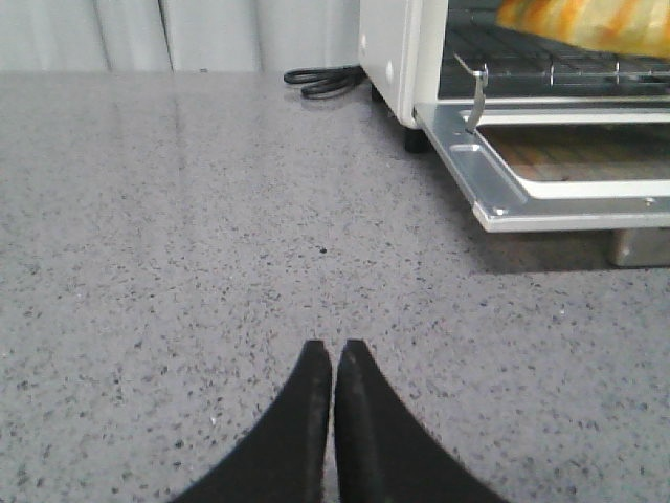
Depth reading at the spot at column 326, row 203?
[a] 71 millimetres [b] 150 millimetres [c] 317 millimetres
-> c
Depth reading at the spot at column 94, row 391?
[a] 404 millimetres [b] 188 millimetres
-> b
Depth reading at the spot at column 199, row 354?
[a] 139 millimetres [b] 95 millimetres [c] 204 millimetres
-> c
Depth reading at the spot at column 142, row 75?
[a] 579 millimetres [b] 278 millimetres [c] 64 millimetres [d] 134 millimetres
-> a
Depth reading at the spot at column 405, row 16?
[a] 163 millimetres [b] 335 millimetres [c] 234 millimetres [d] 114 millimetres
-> b
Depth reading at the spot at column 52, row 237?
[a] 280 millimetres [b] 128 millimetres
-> a
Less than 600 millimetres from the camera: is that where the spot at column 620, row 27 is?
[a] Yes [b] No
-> a
